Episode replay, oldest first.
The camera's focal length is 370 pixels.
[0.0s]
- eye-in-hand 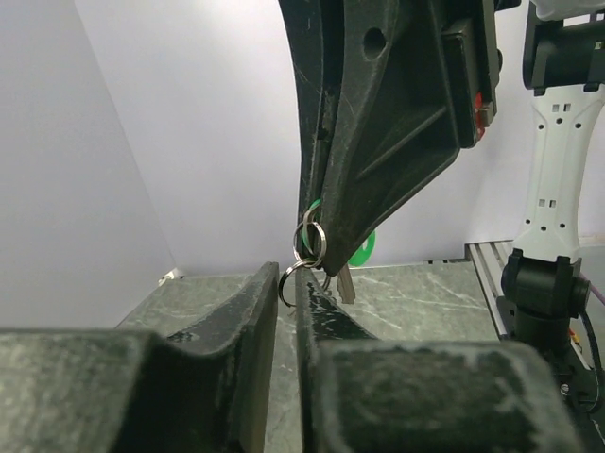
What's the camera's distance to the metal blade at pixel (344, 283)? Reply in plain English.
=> The image puts the metal blade at pixel (344, 283) at a depth of 160 mm.
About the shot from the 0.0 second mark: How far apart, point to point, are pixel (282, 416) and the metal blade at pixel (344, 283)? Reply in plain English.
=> As the crow flies, pixel (282, 416) to the metal blade at pixel (344, 283) is 399 mm.
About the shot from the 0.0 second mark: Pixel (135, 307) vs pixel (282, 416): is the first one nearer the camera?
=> no
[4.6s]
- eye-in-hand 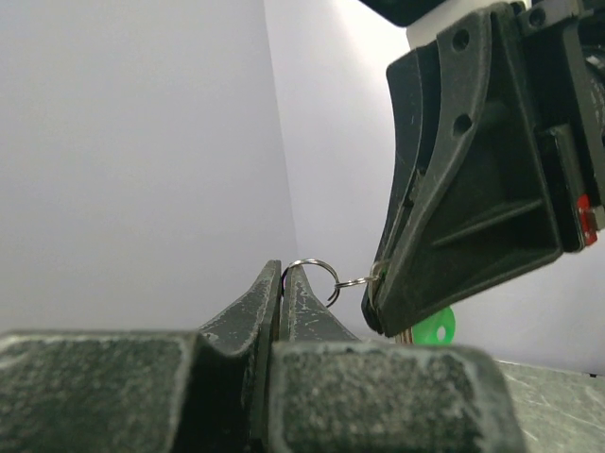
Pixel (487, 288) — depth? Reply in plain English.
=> The camera sees pixel (487, 288) at a depth of 144 mm.
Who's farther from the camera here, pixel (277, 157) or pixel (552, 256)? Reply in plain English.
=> Of the two, pixel (277, 157) and pixel (552, 256), the farther is pixel (277, 157).
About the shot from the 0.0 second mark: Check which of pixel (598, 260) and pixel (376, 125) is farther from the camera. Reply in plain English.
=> Out of pixel (598, 260) and pixel (376, 125), the one further from the camera is pixel (598, 260).
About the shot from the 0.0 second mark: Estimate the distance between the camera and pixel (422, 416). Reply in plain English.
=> From the lens, pixel (422, 416) is about 28 mm away.
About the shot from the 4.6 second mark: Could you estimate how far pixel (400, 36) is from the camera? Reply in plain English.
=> The distance between the lens and pixel (400, 36) is 734 mm.
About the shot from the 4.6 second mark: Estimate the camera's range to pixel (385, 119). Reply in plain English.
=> In camera coordinates, pixel (385, 119) has a depth of 785 mm.
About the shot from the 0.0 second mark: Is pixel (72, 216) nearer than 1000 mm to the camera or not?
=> yes
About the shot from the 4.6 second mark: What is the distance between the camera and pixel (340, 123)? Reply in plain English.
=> From where the picture was taken, pixel (340, 123) is about 853 mm away.
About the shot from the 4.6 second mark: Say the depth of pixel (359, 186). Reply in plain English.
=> Pixel (359, 186) is at a depth of 857 mm.
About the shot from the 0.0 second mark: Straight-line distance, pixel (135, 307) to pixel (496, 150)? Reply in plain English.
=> Measured point to point, pixel (135, 307) and pixel (496, 150) are 822 mm apart.
